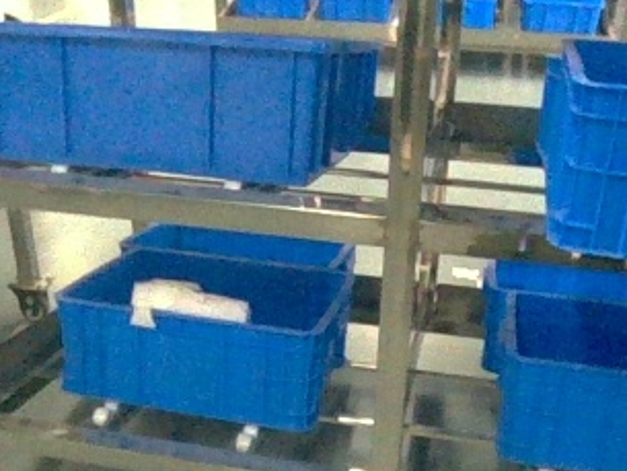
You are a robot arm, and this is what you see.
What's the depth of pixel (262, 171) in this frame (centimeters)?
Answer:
Around 101.4 cm
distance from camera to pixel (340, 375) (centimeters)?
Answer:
Around 158.3 cm
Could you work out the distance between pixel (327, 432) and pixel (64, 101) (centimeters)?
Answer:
Around 72.3 cm
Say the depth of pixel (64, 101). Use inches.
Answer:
Around 41.3 in
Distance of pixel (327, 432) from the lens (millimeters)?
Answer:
Around 1437 mm
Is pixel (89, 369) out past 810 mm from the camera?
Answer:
Yes
